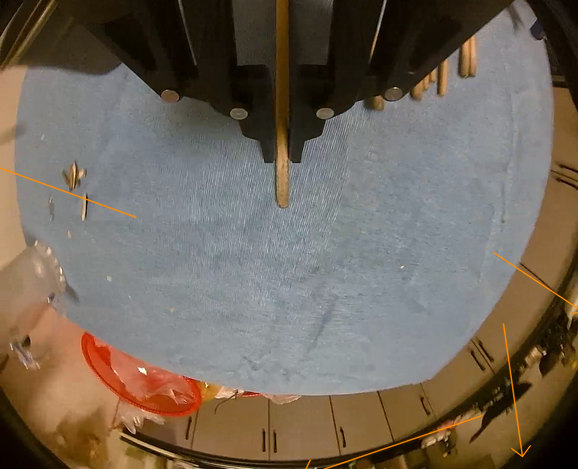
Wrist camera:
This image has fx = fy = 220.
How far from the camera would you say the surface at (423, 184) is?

139mm

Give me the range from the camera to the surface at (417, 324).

191mm

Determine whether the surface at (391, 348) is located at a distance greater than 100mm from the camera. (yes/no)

yes

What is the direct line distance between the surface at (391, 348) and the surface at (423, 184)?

192mm

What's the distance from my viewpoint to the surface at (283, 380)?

216mm

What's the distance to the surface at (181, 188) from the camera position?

136mm

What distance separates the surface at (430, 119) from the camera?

123mm

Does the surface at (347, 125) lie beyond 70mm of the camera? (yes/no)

yes

